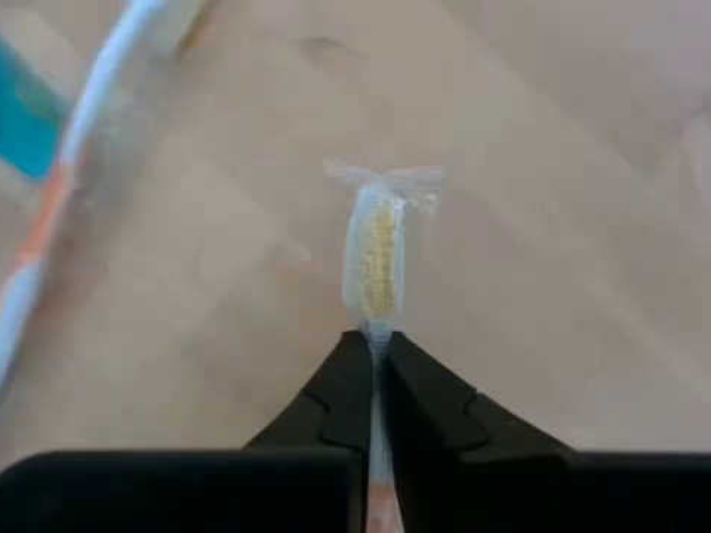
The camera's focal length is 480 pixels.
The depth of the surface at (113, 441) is 124 mm.
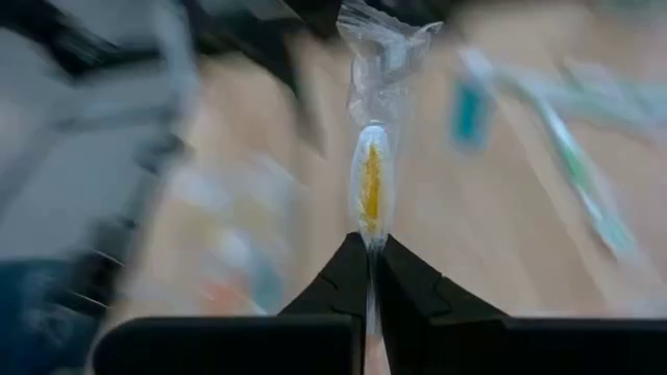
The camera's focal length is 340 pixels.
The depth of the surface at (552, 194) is 308 mm.
